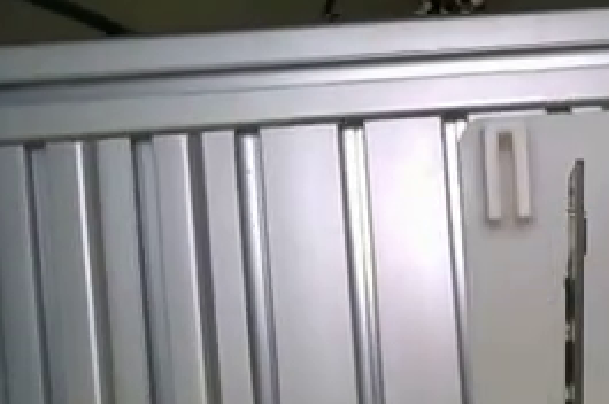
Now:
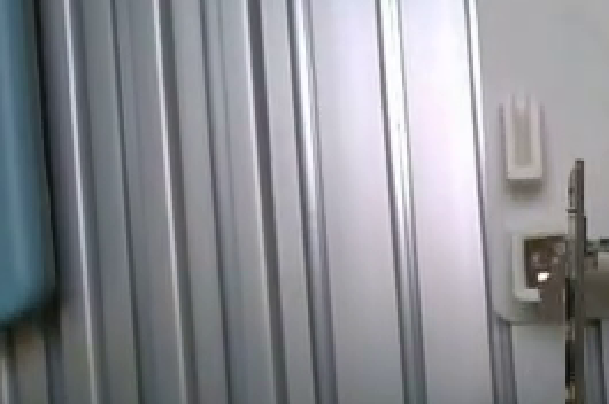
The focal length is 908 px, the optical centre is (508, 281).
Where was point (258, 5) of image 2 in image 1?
[211, 299]
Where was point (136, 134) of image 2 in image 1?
out of view
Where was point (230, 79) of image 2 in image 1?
[179, 386]
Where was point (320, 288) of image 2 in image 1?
out of view
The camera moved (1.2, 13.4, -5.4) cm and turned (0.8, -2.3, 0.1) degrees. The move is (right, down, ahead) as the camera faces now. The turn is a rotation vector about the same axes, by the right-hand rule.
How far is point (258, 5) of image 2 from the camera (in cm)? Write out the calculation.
In image 1: (211, 299)
Lens distortion: small
Corrected for the turn = (211, 299) rotated by (-0.8, 2.3, -0.1) degrees = (251, 312)
Disparity in y = 312 - 5 = 307 px
Pixels from centre = 312 - 281 = 31 px
Depth = (focal length · move down - pixels from centre · move ahead) / disparity = (908 · 13.4 - 31 · (-5.4)) / 307 = (12167.2 - (-167.4)) / 307 = 12334.6 / 307 = 40.2 cm
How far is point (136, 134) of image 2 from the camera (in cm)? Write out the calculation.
In image 1: out of view, so can't triangulate
Depth by eye ≈ 39.8 cm
